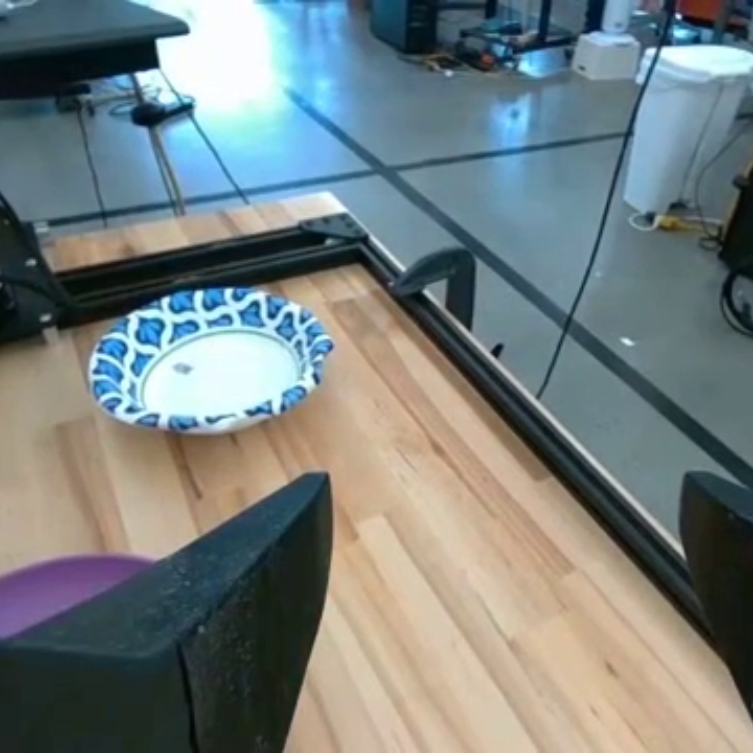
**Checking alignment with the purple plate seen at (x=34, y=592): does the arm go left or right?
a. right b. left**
b

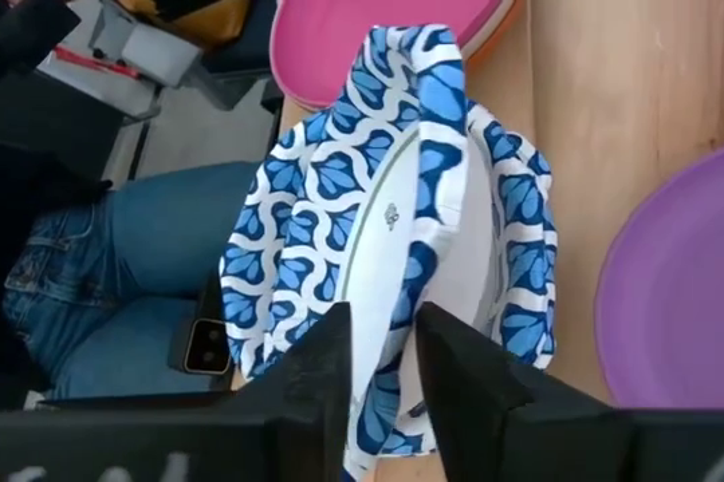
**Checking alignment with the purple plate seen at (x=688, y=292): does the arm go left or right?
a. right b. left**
a

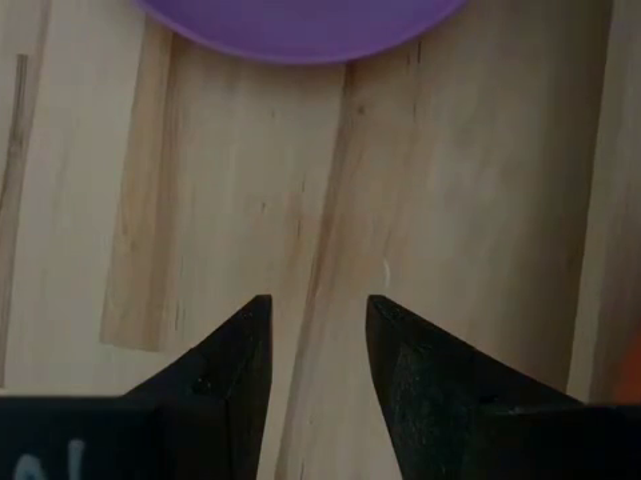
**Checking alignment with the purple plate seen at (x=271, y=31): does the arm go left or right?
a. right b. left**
b

